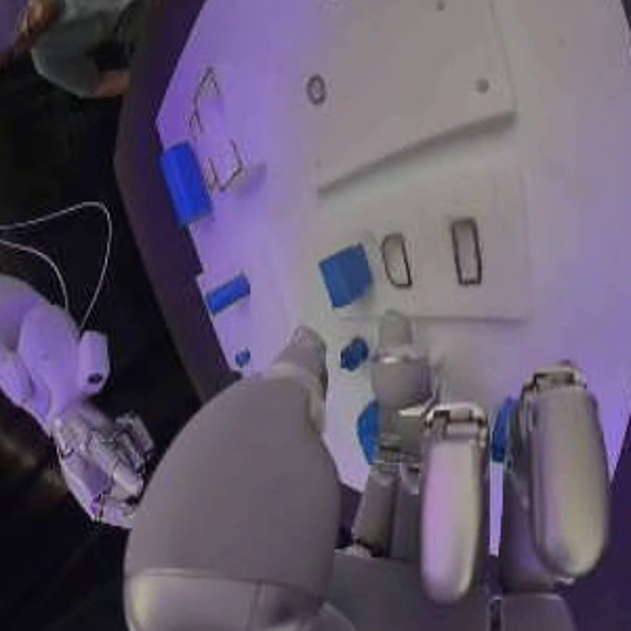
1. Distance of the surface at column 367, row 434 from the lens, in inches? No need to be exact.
8
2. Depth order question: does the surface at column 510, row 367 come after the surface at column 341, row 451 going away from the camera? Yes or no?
no
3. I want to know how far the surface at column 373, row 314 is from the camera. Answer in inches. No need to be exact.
7
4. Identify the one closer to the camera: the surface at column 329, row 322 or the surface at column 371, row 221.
surface at column 371, row 221
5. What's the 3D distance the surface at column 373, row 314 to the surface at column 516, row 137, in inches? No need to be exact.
4
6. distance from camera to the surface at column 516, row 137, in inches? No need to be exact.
4
